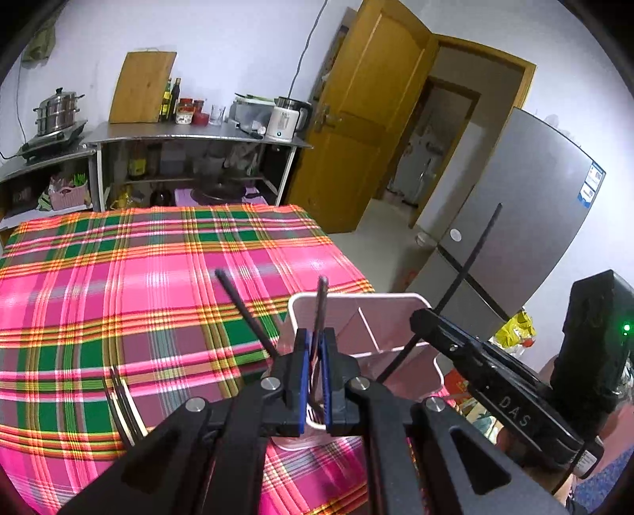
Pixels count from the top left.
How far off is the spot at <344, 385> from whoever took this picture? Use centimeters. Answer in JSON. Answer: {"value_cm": 7.9}
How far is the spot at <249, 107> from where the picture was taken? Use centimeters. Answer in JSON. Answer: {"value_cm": 109.7}
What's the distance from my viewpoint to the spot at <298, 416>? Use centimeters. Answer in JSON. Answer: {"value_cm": 6.8}
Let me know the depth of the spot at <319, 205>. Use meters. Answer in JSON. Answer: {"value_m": 1.721}
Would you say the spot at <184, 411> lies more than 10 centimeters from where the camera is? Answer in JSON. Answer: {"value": false}
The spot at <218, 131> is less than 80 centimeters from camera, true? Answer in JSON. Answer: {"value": false}
